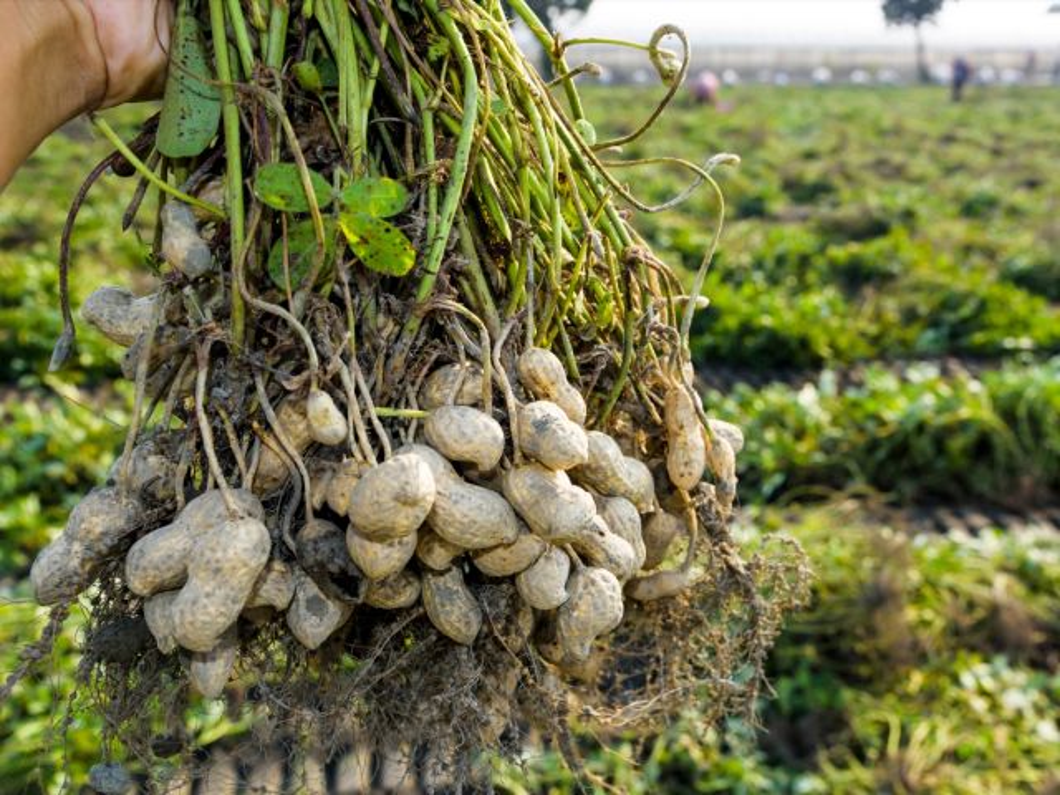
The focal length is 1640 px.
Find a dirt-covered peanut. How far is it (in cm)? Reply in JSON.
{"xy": [181, 540], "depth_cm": 42.4}
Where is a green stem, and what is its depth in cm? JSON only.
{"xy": [149, 173], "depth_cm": 44.3}
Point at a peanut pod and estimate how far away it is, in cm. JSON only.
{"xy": [219, 582], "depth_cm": 41.6}
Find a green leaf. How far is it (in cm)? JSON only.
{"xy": [289, 187], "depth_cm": 42.9}
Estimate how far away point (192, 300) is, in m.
0.447
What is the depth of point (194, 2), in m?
0.462
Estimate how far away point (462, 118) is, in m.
0.449
